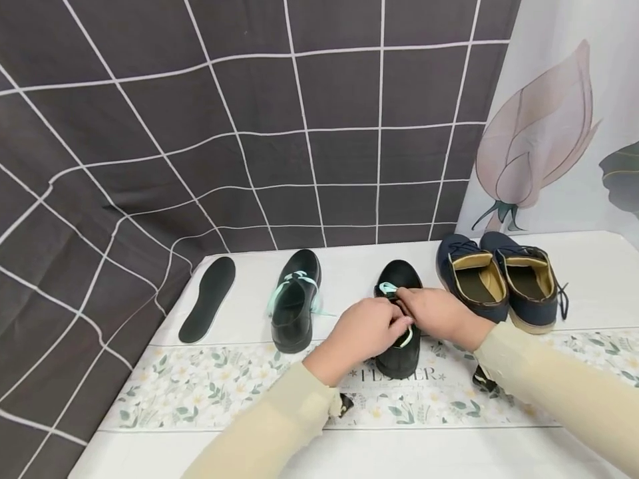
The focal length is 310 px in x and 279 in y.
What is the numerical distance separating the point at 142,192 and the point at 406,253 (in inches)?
21.07

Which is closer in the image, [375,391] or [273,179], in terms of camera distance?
[375,391]

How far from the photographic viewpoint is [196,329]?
64.6cm

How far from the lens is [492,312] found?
0.499 metres

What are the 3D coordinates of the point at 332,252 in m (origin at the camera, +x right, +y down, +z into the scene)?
(0.032, 0.033, 0.739)

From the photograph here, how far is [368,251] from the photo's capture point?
0.717 m

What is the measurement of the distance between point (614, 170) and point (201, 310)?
2.885 ft

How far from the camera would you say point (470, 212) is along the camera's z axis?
2.155 ft

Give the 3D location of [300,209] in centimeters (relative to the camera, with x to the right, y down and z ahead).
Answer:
(-4.1, -7.4, 69.3)

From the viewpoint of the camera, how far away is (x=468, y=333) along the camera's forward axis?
417 mm

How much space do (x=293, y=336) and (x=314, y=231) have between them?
0.937 ft

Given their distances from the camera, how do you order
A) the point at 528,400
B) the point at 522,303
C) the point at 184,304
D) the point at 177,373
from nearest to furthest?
the point at 528,400, the point at 522,303, the point at 177,373, the point at 184,304

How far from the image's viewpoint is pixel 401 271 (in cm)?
63.5

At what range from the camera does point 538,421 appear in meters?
0.418

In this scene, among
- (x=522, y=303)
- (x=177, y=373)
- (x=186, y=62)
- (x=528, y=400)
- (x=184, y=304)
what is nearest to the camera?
(x=528, y=400)

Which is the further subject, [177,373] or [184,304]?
[184,304]

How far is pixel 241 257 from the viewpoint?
2.584 ft

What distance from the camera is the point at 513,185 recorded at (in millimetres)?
592

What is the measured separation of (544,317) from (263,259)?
23.11 inches

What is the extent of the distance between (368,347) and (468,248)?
35.7cm

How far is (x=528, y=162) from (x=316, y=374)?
0.539 metres

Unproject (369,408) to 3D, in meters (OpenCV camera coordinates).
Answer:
(0.078, 0.290, 0.478)

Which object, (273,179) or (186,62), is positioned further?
(273,179)
